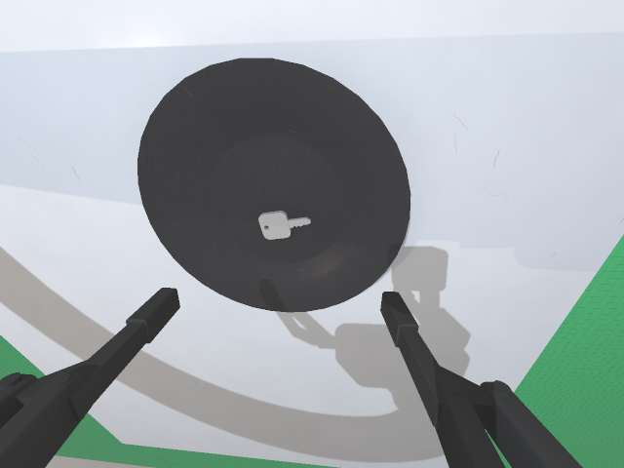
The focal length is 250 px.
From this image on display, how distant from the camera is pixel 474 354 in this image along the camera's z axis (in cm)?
27.0

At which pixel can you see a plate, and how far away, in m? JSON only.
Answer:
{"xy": [268, 163], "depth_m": 0.177}

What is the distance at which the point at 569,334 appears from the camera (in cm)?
138.5

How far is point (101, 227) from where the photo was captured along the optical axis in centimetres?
23.0

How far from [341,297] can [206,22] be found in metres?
0.209

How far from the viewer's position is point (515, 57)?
13.6 cm

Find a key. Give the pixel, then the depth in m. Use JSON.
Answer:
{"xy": [279, 224], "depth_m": 0.199}

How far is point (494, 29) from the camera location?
0.431ft

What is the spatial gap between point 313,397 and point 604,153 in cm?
39.4

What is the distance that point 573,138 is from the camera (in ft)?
0.505

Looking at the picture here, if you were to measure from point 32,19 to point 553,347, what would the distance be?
2.204 metres

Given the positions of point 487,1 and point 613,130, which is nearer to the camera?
point 487,1

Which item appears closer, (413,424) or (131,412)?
(413,424)

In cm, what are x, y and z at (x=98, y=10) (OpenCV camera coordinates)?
(-12.5, -13.1, 14.4)

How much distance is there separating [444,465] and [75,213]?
2.142 ft

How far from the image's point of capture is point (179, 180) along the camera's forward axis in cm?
18.2

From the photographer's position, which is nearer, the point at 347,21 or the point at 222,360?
the point at 347,21

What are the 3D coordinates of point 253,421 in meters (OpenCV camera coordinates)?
(-0.098, 0.319, 0.418)

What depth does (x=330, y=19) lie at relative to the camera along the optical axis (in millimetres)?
136
